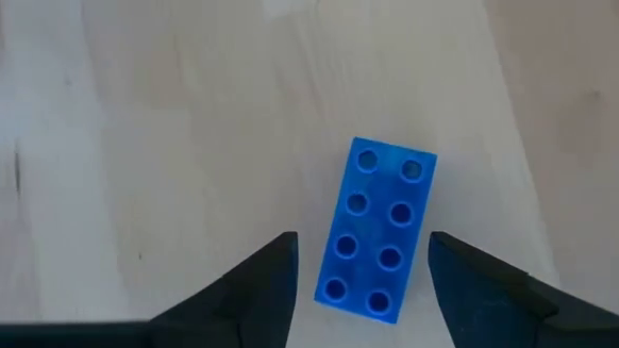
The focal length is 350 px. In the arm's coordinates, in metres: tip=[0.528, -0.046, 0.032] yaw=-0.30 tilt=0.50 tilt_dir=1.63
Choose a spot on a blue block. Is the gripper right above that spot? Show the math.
Blue block: at (370, 250)
Spot straight below the gripper: (375, 247)
Offset right in the picture ≈ -0.002 m
Offset up in the picture ≈ -0.002 m
Picture right, in the arm's axes = (cos(yaw), sin(yaw)) = (cos(-0.30), sin(-0.30)) = (0.955, -0.296)
Picture up, in the arm's axes = (-sin(yaw), cos(yaw)) = (0.296, 0.955)
Move = offset right × picture right + offset up × picture up = -0.002 × (0.955, -0.296) + (-0.002) × (0.296, 0.955) = (-0.003, -0.001) m
Target = tip + move = (0.528, -0.046) + (-0.003, -0.001) = (0.525, -0.047) m
Distance to move = √((-0.003)² + (-0.001)²) = 0.003 m
Lined up (within 0.02 m)? 0.003 < 0.02, so yes
